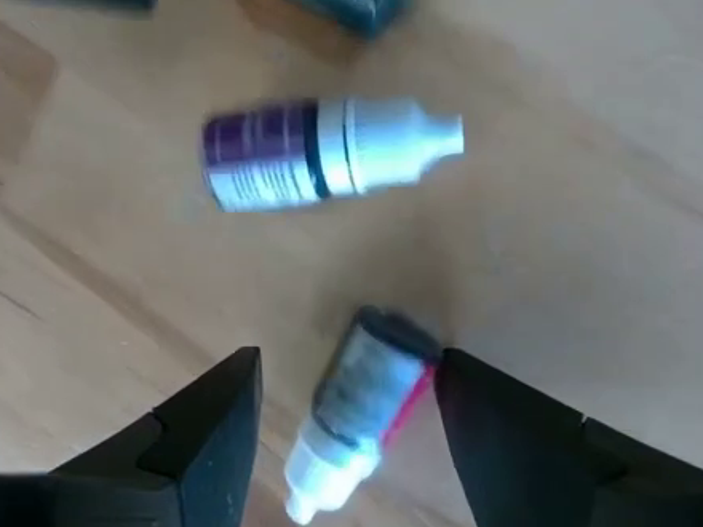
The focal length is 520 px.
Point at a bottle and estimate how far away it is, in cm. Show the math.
Position in the image: (299, 154)
Edge pixels: (206, 169), (462, 126)
Apparent span = √((462 − 206)² + (169 − 126)²) = 260 px
Physical span ≈ 4.4 cm
Distance = focal length × physical span / apparent span = 520 × 4.4 / 260 = 8.8 cm
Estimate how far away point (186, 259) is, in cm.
11.1
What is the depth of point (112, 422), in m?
0.12
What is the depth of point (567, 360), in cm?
9.3
